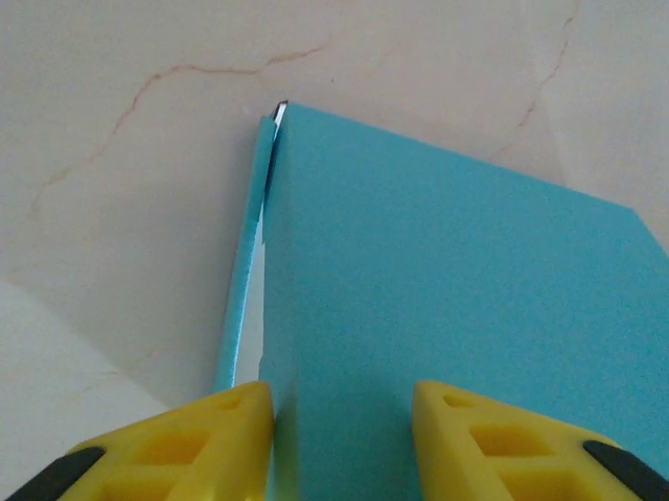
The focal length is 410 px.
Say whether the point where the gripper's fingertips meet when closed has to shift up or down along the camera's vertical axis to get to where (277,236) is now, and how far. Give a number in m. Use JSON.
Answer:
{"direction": "up", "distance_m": 0.039}

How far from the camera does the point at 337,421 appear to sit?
0.278 ft

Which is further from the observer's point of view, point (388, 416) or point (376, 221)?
point (376, 221)

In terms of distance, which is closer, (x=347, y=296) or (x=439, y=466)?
(x=439, y=466)

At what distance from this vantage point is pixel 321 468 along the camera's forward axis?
7.8cm

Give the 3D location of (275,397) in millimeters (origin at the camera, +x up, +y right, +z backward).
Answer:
(-35, -14, -99)

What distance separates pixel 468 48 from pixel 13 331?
0.228 meters

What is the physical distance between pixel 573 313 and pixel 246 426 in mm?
118

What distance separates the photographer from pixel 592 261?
16.3 centimetres

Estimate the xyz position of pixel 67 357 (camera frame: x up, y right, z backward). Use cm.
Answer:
(-3.9, -9.7, -14.7)

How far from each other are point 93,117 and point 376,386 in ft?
0.435

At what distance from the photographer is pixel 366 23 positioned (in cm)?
18.1

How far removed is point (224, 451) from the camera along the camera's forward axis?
6.3cm

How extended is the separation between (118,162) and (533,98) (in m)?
0.207

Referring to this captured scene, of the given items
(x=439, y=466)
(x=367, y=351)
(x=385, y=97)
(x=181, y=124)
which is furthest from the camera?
(x=385, y=97)

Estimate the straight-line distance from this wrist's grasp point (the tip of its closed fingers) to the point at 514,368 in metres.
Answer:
0.053

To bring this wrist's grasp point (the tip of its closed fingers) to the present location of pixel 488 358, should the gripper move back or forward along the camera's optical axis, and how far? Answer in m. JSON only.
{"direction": "forward", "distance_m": 0.019}

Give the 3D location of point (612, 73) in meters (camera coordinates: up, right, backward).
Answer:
(0.106, 0.167, -0.245)

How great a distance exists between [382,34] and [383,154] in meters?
0.076

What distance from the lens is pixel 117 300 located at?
152 mm

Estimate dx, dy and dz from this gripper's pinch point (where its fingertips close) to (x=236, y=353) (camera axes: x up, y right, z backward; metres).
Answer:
(-0.008, -0.042, -0.077)

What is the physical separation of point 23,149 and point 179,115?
5.2cm

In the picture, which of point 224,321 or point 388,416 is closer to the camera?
point 388,416

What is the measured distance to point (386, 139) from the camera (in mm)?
150

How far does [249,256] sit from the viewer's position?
0.551 ft

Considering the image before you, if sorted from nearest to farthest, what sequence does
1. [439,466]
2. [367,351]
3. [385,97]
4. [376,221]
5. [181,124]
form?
[439,466]
[367,351]
[376,221]
[181,124]
[385,97]

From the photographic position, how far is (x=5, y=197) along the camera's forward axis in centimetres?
13.6
